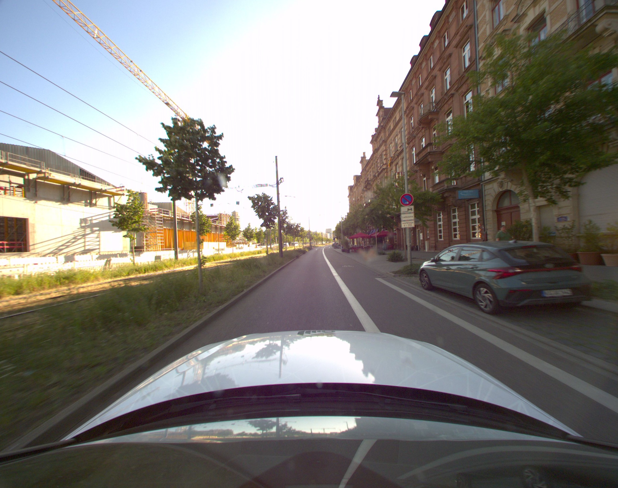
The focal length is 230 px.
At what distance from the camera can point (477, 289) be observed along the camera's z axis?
197 inches

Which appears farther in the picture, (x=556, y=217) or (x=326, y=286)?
(x=556, y=217)

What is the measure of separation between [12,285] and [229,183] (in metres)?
9.57

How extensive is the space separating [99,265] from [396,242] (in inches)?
1195

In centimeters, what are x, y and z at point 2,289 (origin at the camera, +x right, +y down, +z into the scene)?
(-1149, 172, 856)

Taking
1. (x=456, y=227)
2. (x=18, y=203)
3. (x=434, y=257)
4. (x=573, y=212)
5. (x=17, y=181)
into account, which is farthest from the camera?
(x=17, y=181)

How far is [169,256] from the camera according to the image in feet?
72.4

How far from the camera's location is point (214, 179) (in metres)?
6.57

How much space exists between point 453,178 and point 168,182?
8.83 m

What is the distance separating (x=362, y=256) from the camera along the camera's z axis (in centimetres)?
2471

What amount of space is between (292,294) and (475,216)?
16.0m

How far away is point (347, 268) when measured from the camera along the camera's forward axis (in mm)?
14614

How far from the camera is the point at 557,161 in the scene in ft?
22.3

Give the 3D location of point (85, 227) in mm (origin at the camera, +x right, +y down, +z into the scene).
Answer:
(-29824, -1942, 30219)

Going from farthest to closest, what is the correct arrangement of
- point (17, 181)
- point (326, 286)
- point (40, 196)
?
point (17, 181) → point (40, 196) → point (326, 286)

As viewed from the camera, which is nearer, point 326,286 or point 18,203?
point 326,286

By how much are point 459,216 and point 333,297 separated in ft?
53.3

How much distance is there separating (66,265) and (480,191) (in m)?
25.7

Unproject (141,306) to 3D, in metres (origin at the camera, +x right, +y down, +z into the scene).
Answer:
(-3.28, 1.21, 4.42)

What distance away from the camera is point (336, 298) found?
6.60m

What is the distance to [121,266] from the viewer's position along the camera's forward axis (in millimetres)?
16447

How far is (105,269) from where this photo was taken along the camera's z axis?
15348 millimetres

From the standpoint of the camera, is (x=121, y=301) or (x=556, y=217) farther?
(x=556, y=217)
